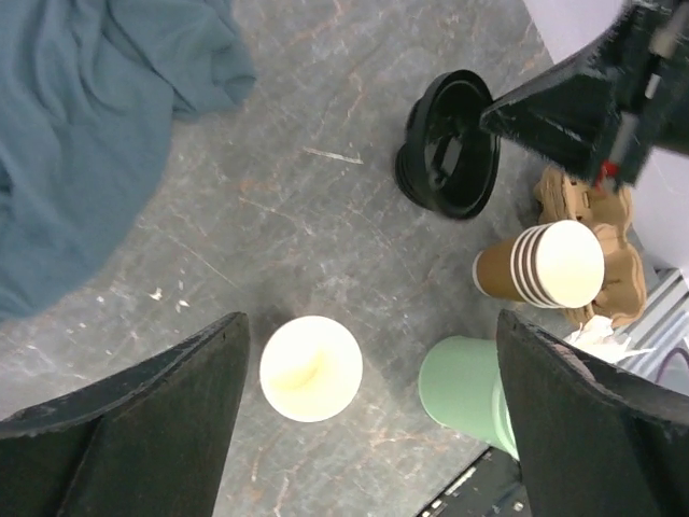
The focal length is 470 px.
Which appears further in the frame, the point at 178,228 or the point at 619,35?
the point at 178,228

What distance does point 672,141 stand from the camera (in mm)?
209

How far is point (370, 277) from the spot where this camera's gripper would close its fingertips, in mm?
370

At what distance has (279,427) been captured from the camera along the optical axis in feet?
1.547

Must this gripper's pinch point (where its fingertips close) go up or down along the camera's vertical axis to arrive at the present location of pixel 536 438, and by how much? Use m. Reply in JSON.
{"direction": "down", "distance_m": 0.023}

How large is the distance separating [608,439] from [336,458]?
455mm

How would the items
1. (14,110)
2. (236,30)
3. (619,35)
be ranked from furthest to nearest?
(236,30) > (14,110) > (619,35)

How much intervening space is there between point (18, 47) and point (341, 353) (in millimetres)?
362

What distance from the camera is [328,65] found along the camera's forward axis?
52.5cm

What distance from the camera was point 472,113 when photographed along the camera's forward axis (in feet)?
0.941

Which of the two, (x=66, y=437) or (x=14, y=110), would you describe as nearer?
(x=66, y=437)

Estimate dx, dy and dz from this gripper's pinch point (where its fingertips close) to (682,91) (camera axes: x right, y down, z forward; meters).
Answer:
(0.135, -0.091, 0.038)

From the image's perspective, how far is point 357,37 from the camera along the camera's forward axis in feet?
1.770

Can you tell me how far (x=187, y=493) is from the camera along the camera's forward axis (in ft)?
0.326

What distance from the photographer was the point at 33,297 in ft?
1.326

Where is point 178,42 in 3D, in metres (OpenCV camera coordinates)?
(-0.154, -0.201, 0.442)

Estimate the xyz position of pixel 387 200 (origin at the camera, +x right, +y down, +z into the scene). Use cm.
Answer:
(5.0, -6.6, 53.4)

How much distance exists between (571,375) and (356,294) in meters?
0.426

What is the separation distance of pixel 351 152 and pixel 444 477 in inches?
15.21

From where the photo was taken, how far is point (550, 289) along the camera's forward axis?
1.455ft

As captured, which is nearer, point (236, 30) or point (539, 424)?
point (539, 424)

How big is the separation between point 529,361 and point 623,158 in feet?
0.542

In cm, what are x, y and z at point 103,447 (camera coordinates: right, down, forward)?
(-3.5, 2.8, 7.0)

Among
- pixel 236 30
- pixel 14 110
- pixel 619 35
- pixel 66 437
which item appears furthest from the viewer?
pixel 236 30

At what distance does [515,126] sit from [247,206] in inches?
11.43

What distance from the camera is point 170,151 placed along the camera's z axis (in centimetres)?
46.1

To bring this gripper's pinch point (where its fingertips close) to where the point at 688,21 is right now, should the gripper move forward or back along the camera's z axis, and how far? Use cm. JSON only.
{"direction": "forward", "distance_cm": 2.7}
